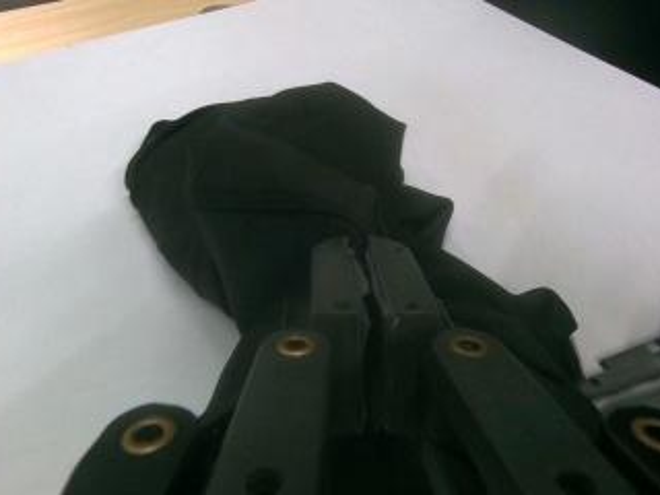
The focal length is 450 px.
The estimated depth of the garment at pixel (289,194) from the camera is 0.131 m.
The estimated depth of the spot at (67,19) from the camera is 0.350 m.
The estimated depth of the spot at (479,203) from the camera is 0.279 m.
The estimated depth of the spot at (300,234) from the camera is 0.132 m.
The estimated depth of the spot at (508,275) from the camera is 0.247 m.
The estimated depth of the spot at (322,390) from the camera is 0.061 m.
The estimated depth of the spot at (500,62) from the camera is 0.401 m.
